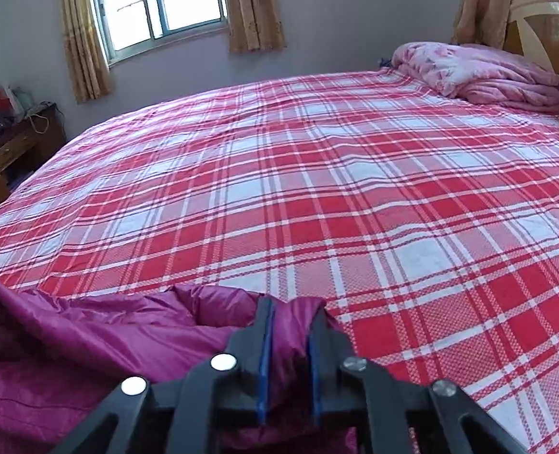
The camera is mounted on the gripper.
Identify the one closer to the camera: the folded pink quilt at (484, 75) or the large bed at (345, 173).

The large bed

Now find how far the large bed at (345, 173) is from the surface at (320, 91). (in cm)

55.3 cm

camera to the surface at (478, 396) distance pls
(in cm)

13.7 cm

